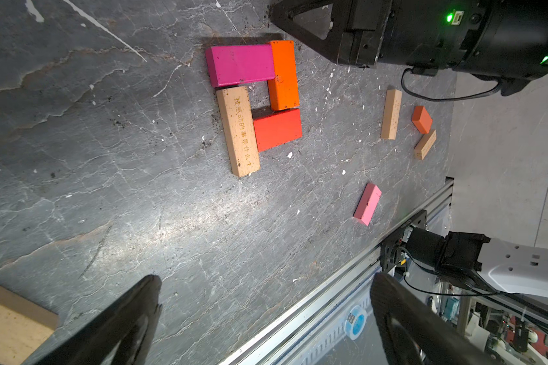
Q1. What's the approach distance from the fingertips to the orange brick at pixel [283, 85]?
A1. 16.7 cm.

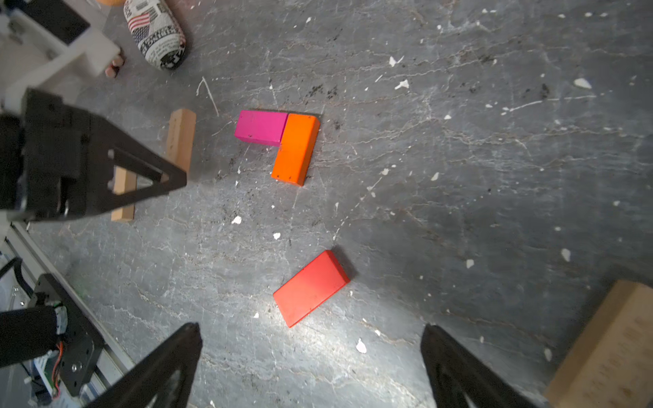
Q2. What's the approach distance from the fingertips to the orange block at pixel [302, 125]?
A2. 15.7 cm.

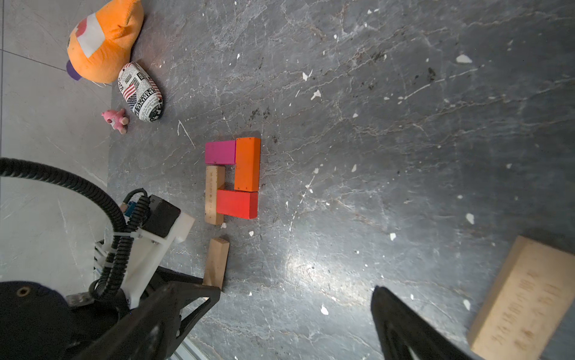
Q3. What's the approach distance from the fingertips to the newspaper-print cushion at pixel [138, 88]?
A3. 34.7 cm.

